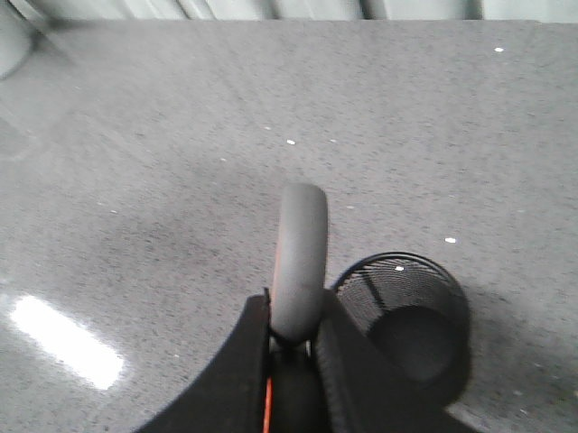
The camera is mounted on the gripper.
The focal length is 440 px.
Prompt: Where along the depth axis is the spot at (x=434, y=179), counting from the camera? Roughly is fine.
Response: 42 cm

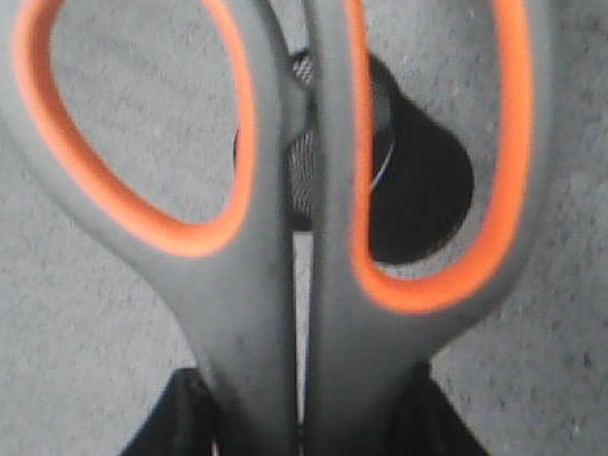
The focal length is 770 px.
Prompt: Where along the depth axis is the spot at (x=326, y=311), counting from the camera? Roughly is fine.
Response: 11 cm

